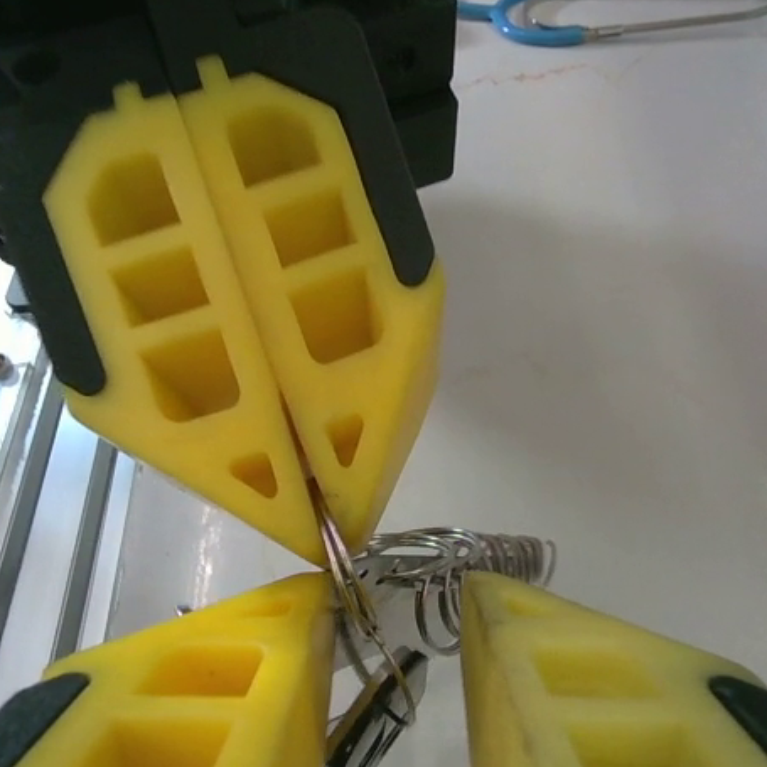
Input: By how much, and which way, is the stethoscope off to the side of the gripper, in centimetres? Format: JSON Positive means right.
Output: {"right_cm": 8.4}
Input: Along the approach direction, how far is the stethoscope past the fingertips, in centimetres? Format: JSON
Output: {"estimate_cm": 39.2}
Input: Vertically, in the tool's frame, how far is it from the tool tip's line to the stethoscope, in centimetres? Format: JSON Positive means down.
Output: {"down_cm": -7.5}
